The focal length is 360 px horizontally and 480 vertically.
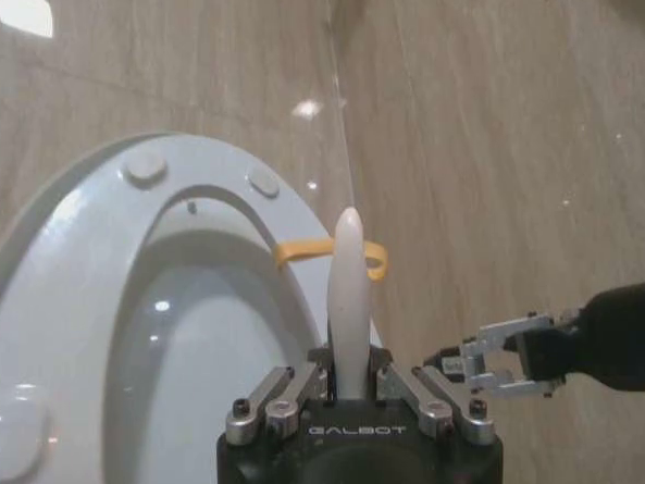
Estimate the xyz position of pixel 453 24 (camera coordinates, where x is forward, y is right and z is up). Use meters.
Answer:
(0.669, 0.250, 0.313)

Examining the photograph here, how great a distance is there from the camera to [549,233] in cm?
50.7

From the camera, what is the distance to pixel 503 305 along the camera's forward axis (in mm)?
566

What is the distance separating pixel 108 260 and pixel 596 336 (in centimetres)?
40.2

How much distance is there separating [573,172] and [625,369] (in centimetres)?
31.0

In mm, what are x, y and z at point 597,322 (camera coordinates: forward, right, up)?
(257, 209, -46)

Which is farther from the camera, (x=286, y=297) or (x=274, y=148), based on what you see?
(x=274, y=148)

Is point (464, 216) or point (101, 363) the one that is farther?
point (464, 216)

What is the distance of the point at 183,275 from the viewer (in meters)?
0.398

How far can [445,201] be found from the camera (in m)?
0.671

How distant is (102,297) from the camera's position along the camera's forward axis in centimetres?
29.8

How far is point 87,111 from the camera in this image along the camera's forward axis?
1.859ft

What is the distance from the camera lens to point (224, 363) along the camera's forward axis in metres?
0.396

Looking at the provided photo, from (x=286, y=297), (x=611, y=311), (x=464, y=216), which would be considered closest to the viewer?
(x=611, y=311)

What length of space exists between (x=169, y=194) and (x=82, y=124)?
0.299 m

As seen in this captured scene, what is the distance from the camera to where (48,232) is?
11.88 inches

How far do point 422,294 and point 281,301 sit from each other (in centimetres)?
37.9
